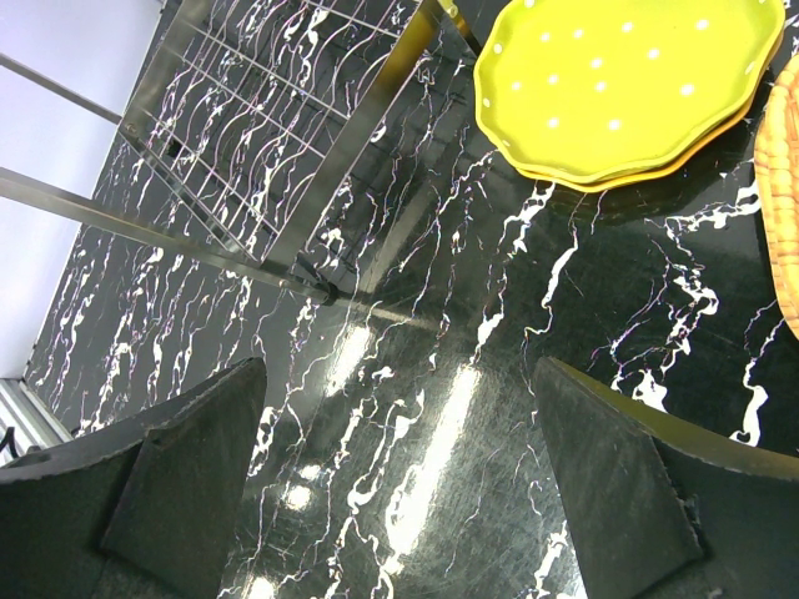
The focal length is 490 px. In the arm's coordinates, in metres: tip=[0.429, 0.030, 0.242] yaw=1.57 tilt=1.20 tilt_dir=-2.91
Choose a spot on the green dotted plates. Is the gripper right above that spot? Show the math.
Green dotted plates: at (624, 81)
Going straight down, the gripper lands at: (566, 405)
Offset right in the picture ≈ 0.066 m
Offset up in the picture ≈ 0.216 m
Picture right, in the arm's axes = (cos(yaw), sin(yaw)) = (cos(1.57), sin(1.57)) = (0.001, 1.000)
Picture up, in the arm's axes = (-sin(yaw), cos(yaw)) = (-1.000, 0.001)
Move = offset right * picture right + offset up * picture up = 0.066 * (0.001, 1.000) + 0.216 * (-1.000, 0.001) = (-0.216, 0.066) m
Goal = tip + move = (0.429, 0.030) + (-0.216, 0.066) = (0.213, 0.096) m
Distance to move = sqrt((-0.216)^2 + 0.066^2) = 0.226 m
Lined up (within 0.02 m)? 0.226 >= 0.02, so no
